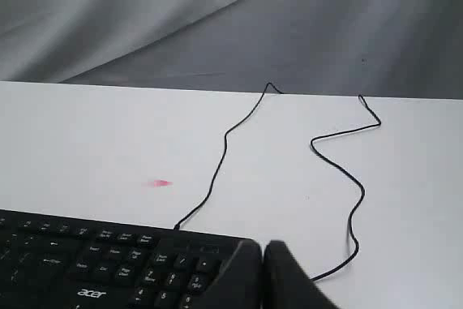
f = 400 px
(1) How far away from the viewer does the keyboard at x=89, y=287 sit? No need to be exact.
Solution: I'd estimate 31 cm.
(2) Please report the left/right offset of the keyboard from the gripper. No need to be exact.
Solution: From here, 13 cm to the left.
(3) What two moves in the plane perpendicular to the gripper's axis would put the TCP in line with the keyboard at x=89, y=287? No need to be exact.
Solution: Shift 13 cm to the left and 11 cm down.
